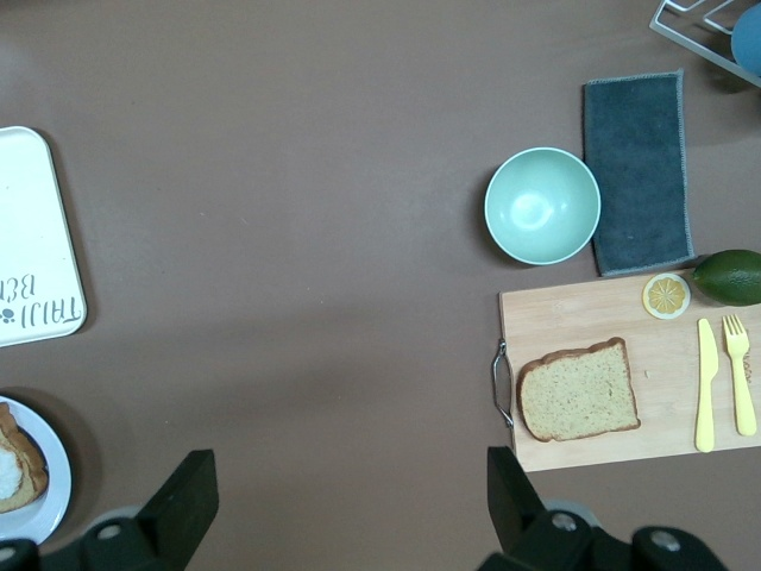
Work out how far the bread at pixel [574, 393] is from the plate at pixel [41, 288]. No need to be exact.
Approximately 69 cm
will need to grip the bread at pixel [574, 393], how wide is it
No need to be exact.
Approximately 14 cm
